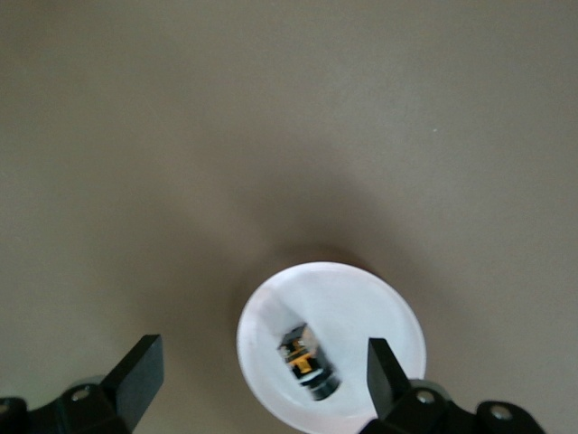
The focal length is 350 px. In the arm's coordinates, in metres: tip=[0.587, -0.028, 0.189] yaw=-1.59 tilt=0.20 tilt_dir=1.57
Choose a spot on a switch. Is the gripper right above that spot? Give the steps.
Switch: at (308, 363)
Where the gripper would land: (317, 254)
Offset right in the image ≈ -0.005 m
Offset up in the image ≈ -0.099 m
Image right, in the arm's axes = (cos(yaw), sin(yaw)) = (cos(-1.59), sin(-1.59)) = (-0.019, -1.000)
Image up, in the arm's axes = (-sin(yaw), cos(yaw)) = (1.000, -0.019)
Move = offset right * image right + offset up * image up = -0.005 * (-0.019, -1.000) + (-0.099) * (1.000, -0.019) = (-0.099, 0.007) m
Target = tip + move = (0.587, -0.028) + (-0.099, 0.007) = (0.488, -0.021) m
Distance to move = sqrt((-0.099)^2 + 0.007^2) = 0.099 m
Lined up (within 0.02 m)? 0.099 >= 0.02, so no
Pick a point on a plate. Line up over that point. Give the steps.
Plate: at (361, 307)
Where the gripper would land: (317, 254)
Offset right in the image ≈ 0.044 m
Offset up in the image ≈ -0.051 m
Image right, in the arm's axes = (cos(yaw), sin(yaw)) = (cos(-1.59), sin(-1.59)) = (-0.019, -1.000)
Image up, in the arm's axes = (-sin(yaw), cos(yaw)) = (1.000, -0.019)
Move = offset right * image right + offset up * image up = 0.044 * (-0.019, -1.000) + (-0.051) * (1.000, -0.019) = (-0.052, -0.043) m
Target = tip + move = (0.587, -0.028) + (-0.052, -0.043) = (0.535, -0.071) m
Distance to move = sqrt((-0.052)^2 + (-0.043)^2) = 0.067 m
Lined up already (within 0.02 m)? 0.067 >= 0.02, so no
